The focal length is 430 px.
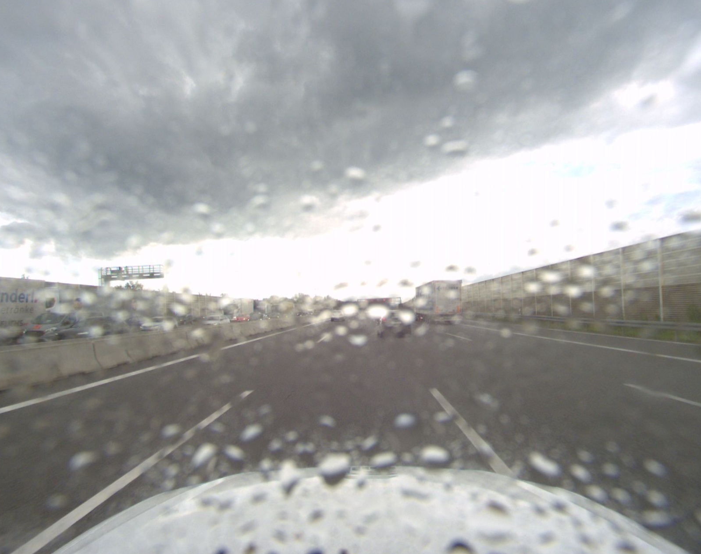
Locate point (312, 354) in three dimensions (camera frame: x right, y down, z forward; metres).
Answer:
(-1.29, 2.69, 14.56)

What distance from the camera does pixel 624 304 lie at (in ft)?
102

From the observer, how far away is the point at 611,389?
24.1 ft

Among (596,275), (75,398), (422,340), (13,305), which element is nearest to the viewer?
(75,398)

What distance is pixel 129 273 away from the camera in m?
58.0

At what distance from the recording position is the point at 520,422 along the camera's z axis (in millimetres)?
5439

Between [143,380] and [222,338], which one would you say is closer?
[143,380]

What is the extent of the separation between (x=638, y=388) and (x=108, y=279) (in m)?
63.7

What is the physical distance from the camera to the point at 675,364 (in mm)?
10425

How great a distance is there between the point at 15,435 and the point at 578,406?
25.3 feet

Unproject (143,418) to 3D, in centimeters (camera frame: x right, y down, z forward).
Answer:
(-299, 203, 605)

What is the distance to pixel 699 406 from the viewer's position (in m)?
6.06

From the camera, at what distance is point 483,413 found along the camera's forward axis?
588cm

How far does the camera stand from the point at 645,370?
374 inches

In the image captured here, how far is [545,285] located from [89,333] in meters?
41.2

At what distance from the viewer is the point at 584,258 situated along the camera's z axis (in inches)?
1454

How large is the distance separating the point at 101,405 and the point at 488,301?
63498 mm

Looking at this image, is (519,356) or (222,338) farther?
(222,338)

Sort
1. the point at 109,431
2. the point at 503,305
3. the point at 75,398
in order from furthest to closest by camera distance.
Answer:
the point at 503,305
the point at 75,398
the point at 109,431

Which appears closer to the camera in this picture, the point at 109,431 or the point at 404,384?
the point at 109,431

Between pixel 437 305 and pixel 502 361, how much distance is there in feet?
84.1

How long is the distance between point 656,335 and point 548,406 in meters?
20.2

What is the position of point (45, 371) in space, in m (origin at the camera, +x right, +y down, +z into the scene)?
(-6.83, 2.12, 9.51)
